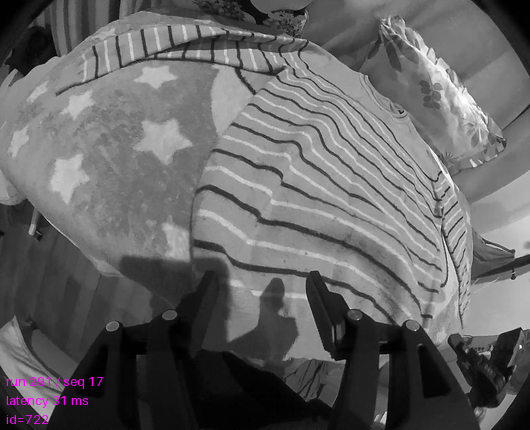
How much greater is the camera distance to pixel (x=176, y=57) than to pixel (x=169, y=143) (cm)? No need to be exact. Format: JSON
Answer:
{"value_cm": 3}
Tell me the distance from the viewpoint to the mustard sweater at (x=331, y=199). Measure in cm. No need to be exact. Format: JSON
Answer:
{"value_cm": 19}
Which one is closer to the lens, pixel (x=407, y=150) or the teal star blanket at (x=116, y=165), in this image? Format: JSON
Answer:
{"value": "teal star blanket at (x=116, y=165)"}
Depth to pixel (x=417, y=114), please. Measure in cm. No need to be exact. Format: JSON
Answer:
{"value_cm": 33}
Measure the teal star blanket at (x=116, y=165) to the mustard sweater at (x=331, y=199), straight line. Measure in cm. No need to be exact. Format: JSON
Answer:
{"value_cm": 21}
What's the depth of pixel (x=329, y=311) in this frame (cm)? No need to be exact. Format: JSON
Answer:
{"value_cm": 8}
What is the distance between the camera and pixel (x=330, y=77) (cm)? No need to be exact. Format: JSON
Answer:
{"value_cm": 28}
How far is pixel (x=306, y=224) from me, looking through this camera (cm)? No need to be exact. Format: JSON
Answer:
{"value_cm": 17}
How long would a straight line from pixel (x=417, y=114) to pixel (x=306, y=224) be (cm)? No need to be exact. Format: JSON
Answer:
{"value_cm": 45}
